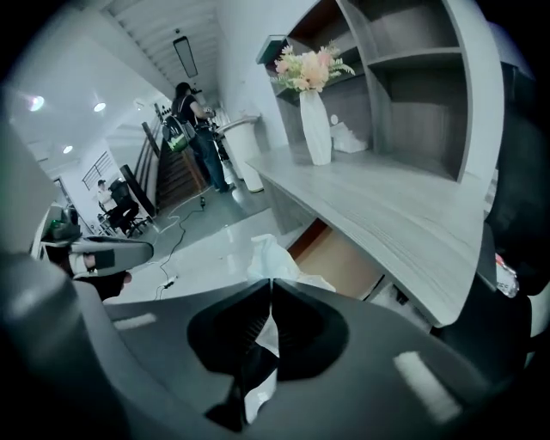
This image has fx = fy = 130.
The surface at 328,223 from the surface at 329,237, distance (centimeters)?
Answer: 15.1cm
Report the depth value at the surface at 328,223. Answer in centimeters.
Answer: 18.8cm
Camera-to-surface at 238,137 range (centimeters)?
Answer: 113.5cm
